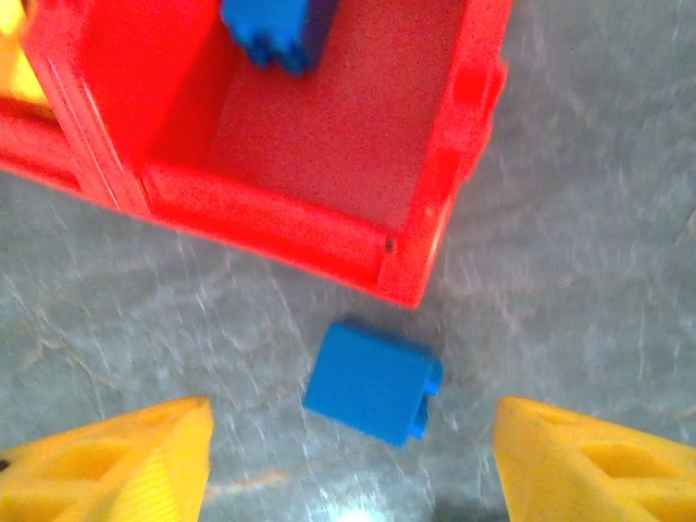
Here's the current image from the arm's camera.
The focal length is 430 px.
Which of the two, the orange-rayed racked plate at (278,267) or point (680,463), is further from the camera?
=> I can't spot any orange-rayed racked plate.
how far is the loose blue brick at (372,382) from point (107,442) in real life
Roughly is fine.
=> Roughly 9 centimetres
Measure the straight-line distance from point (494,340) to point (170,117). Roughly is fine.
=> Roughly 15 centimetres
